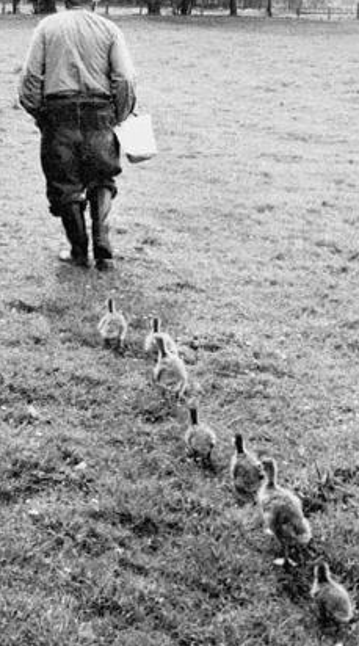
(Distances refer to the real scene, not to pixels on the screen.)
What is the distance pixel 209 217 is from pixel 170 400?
6237mm

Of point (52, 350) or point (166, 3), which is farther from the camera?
point (166, 3)

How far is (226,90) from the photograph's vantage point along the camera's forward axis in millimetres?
25339

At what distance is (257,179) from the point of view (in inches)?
603

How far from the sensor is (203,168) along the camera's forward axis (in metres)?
15.9

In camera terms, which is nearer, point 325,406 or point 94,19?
point 325,406

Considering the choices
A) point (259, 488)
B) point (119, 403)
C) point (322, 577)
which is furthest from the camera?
point (119, 403)

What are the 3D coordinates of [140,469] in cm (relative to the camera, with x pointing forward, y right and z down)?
(594, -27, 98)

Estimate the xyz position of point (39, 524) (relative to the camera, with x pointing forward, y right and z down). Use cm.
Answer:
(531, -85, 121)

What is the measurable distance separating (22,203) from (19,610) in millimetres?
8732

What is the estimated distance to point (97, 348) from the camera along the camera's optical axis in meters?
7.76

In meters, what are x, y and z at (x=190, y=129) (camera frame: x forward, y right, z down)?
(19.56, 0.26, -4.49)

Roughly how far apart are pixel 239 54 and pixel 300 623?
31.7 meters

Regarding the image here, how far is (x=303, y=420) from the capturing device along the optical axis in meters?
6.78

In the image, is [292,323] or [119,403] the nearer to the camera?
[119,403]

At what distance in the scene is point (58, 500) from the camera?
5560mm

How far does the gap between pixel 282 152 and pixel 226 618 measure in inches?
559

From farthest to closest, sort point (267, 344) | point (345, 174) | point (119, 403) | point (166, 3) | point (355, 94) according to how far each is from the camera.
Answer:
1. point (166, 3)
2. point (355, 94)
3. point (345, 174)
4. point (267, 344)
5. point (119, 403)

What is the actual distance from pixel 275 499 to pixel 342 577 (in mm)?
556

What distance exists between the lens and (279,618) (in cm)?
473

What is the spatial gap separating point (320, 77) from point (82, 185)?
21229 millimetres

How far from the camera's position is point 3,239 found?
1078 centimetres

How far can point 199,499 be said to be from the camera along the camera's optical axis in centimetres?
565
